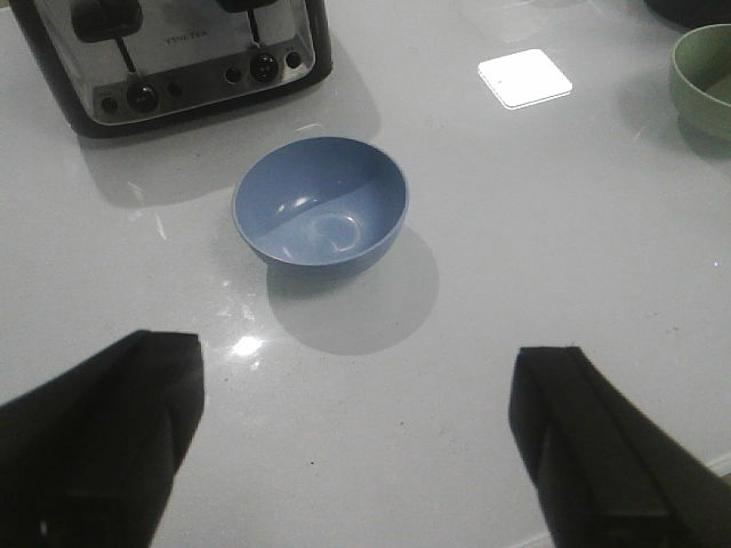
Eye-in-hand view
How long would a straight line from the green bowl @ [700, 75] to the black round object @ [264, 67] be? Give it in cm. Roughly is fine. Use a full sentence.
The vector from the green bowl @ [700, 75] to the black round object @ [264, 67] has a length of 43 centimetres.
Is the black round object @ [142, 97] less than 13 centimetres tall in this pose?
yes
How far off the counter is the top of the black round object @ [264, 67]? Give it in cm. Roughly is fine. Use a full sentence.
Measured up from the counter, the highest point of the black round object @ [264, 67] is at 6 centimetres.
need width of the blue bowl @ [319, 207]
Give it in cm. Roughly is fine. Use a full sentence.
Edge to edge, the blue bowl @ [319, 207] spans 13 centimetres.
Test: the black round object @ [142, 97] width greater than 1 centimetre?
yes
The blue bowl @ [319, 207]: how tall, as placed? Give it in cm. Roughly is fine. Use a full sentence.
The blue bowl @ [319, 207] stands 6 centimetres high.
